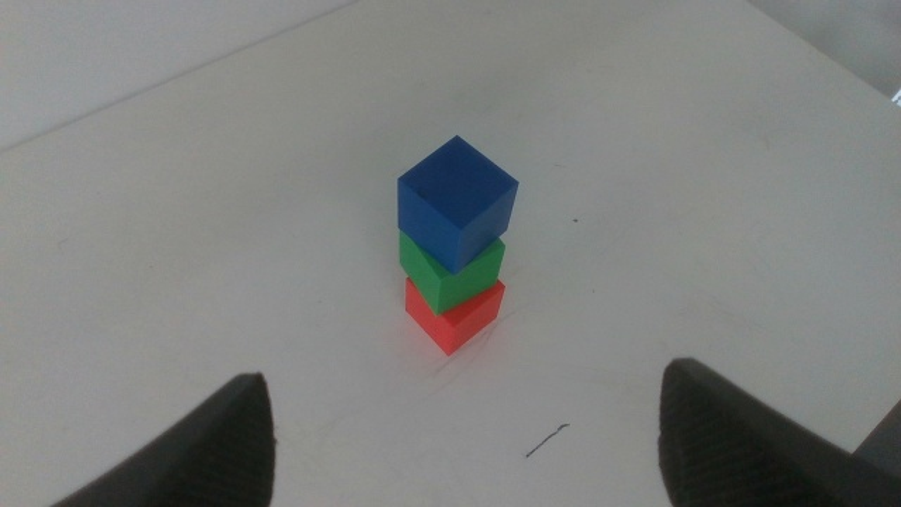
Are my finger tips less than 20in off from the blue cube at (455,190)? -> Yes.
